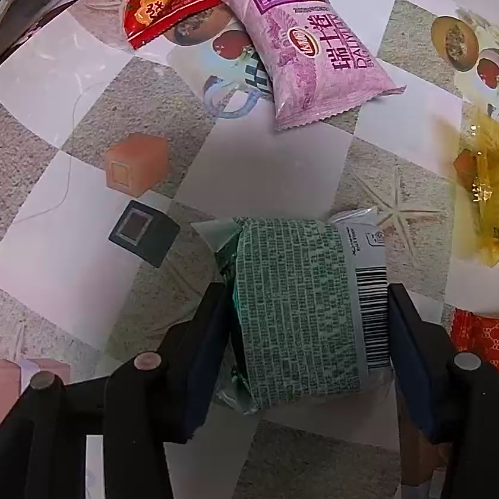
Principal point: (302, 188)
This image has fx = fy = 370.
If the camera's axes are x right, y down, z forward, what are the coordinates of the green printed snack pack relative to the camera, in centimetres?
(0.1, 3.1, 10.7)
